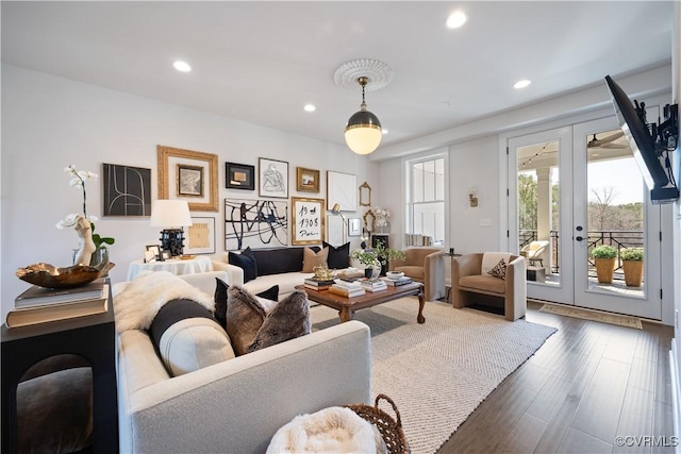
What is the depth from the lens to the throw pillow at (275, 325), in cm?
108.2
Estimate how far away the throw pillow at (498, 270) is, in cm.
344.9
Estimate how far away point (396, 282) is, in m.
3.102
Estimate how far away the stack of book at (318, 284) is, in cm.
299.2
